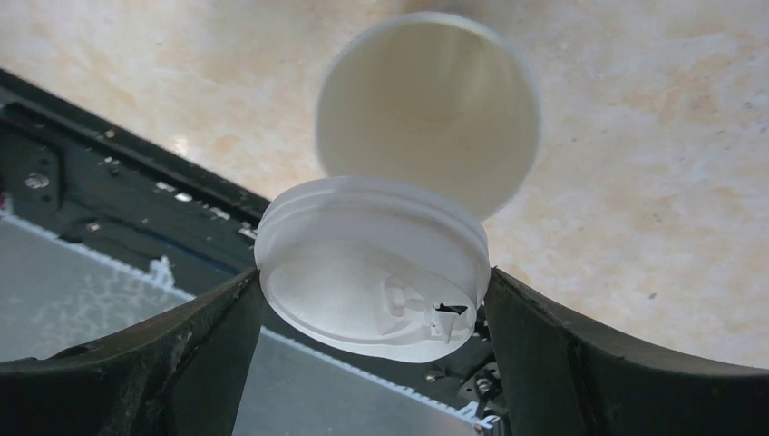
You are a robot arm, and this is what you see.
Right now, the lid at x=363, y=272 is 2.9 cm from the gripper tips.
